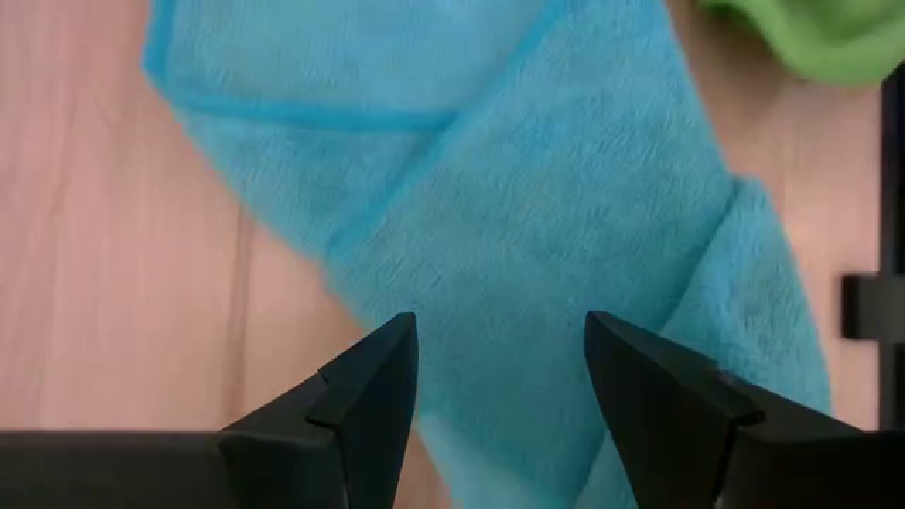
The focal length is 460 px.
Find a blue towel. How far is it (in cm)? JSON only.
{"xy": [463, 140], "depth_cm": 14.3}
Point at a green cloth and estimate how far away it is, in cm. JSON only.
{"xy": [835, 37], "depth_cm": 14.1}
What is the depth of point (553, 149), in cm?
14.5
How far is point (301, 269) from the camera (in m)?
0.14
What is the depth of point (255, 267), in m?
0.14
